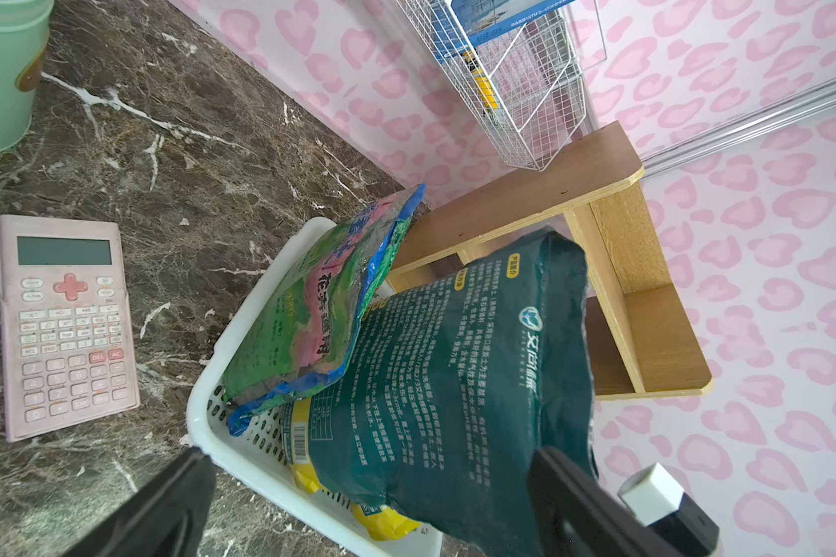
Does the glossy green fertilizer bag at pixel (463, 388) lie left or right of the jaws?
Right, as far as I can tell.
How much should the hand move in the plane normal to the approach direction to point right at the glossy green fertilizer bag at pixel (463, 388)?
Move 5.3 cm right and 5.3 cm down.
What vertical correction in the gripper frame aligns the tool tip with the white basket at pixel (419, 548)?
Move the gripper 33.4 cm down.
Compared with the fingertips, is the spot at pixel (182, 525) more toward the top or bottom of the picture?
The spot at pixel (182, 525) is closer to the bottom edge than the fingertips.
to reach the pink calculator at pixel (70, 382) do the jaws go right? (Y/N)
N.
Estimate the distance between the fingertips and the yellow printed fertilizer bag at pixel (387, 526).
Distance is 31.0 cm.
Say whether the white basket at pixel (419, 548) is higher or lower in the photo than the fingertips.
The white basket at pixel (419, 548) is lower in the photo.
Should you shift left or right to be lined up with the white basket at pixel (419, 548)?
I'd say right.
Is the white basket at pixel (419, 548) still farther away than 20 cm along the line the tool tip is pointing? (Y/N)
N.
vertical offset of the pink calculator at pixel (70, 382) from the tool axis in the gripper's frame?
The gripper should go 10.3 cm down.
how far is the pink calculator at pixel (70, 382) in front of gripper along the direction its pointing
It's 13.9 cm.
